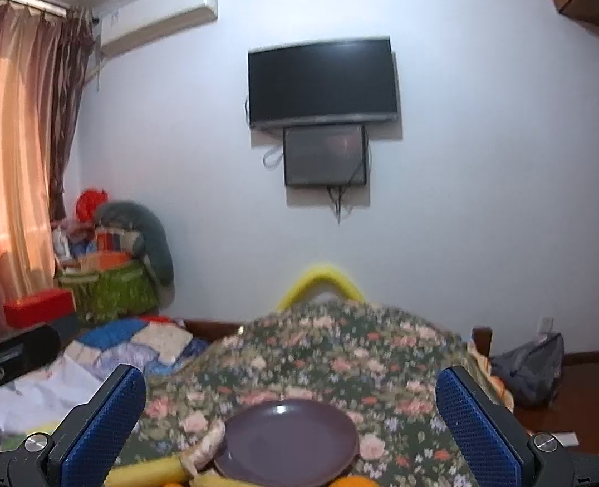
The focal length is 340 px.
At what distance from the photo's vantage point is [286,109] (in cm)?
159.4

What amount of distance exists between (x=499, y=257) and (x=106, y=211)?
7.099 ft

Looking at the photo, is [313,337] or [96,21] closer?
[313,337]

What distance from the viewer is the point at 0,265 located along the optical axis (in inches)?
52.34

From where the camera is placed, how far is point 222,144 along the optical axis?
177.1 centimetres

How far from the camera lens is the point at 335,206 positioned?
1.68 m

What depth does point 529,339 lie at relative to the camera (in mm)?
1531

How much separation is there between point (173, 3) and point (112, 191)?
4.095 feet

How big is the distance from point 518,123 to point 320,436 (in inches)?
66.91

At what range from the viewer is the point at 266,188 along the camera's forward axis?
175.1 centimetres

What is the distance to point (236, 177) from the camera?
177.9 cm

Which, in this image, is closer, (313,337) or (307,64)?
(313,337)

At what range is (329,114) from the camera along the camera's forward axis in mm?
1551

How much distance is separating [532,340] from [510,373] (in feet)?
1.05

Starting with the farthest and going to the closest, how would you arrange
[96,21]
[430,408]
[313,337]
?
[96,21]
[313,337]
[430,408]

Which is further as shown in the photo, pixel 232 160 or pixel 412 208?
pixel 232 160

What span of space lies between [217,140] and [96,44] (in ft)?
4.54

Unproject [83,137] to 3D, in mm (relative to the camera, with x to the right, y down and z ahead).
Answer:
(-1490, -775, 1991)

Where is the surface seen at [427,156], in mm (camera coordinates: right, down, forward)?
(613, -428, 1547)

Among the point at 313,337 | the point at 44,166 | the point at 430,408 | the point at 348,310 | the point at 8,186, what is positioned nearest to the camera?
the point at 430,408

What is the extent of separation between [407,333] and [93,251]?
1658 mm

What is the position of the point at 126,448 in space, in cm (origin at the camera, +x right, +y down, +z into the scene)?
(-23.7, 27.5, 36.5)

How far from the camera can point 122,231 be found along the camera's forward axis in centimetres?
177.0
